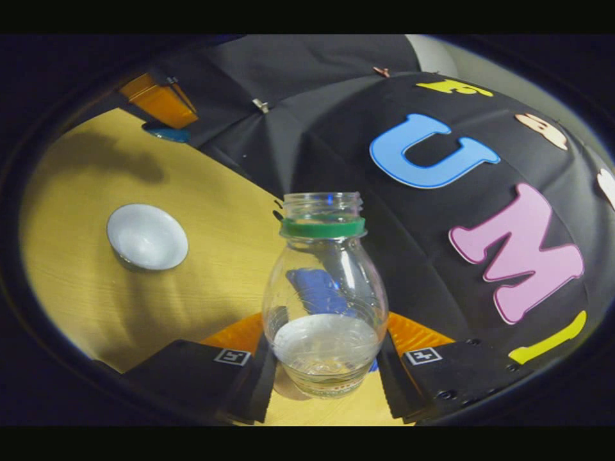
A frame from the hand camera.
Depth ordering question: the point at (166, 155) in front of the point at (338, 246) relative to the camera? No
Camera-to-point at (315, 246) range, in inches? About 3.4 inches.
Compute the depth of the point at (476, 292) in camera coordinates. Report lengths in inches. The depth is 13.4 inches.
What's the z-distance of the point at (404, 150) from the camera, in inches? The camera is 18.0 inches from the point at (404, 150).
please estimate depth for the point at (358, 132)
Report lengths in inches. The camera is 19.9 inches from the point at (358, 132).
